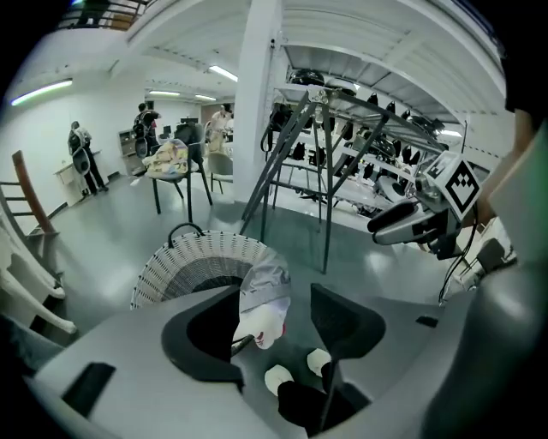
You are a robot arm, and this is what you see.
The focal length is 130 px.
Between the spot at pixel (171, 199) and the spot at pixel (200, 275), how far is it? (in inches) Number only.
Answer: 51.3
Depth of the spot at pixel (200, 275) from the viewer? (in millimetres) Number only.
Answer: 528
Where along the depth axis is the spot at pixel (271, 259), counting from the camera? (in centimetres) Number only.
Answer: 39.6
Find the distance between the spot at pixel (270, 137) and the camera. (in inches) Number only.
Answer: 39.9
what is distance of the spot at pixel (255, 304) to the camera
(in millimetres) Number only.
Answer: 266
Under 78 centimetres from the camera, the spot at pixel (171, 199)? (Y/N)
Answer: N.
